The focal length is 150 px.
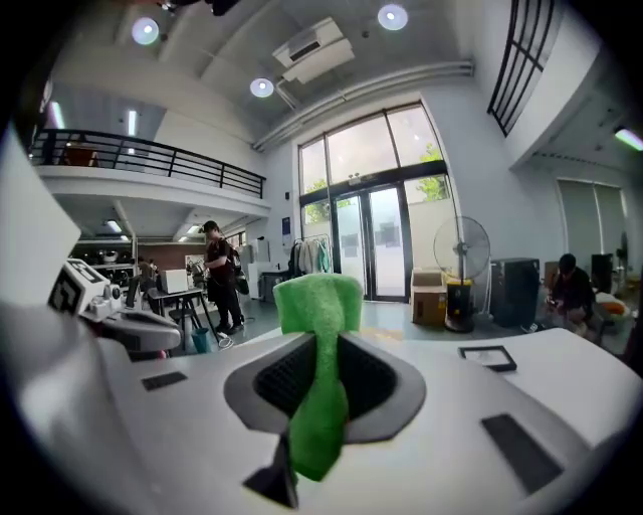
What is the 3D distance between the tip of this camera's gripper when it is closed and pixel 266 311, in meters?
3.531

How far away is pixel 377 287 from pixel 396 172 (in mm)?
2427

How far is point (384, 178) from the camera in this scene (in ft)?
9.367

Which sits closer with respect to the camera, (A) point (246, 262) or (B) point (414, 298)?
(B) point (414, 298)

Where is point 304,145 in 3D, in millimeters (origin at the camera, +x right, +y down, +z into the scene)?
(-676, -3228, 3899)

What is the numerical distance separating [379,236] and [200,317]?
162.08 inches

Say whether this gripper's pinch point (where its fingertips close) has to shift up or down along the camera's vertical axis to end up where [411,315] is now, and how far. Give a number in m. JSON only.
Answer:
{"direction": "down", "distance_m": 0.965}

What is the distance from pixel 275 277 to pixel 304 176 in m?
2.856

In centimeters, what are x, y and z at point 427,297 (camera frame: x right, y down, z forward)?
(139.5, 60.4, 185.1)

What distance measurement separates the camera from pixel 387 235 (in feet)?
9.694

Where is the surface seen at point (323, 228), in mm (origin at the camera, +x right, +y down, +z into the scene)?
(-115, -625, 3696)

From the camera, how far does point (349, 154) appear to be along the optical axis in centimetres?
326.5

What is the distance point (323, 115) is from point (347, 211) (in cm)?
272.8

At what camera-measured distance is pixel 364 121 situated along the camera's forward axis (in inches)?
117.75

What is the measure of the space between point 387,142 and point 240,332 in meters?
4.752

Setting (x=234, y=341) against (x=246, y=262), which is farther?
(x=246, y=262)

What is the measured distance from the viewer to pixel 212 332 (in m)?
1.893

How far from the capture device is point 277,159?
4.036 m

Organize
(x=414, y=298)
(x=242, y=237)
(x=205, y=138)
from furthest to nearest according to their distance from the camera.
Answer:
(x=242, y=237)
(x=205, y=138)
(x=414, y=298)

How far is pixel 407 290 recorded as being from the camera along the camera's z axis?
2.764 metres

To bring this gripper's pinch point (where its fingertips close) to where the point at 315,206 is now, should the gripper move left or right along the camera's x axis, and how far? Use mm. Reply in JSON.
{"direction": "left", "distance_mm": 294}

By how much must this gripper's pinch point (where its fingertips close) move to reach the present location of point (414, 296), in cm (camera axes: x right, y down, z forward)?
(124.3, 54.8, 183.8)

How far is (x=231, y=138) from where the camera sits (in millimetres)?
3198

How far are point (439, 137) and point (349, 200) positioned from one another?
2.333m

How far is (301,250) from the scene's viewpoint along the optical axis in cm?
331.1

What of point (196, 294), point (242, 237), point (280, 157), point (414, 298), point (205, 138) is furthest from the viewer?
point (242, 237)
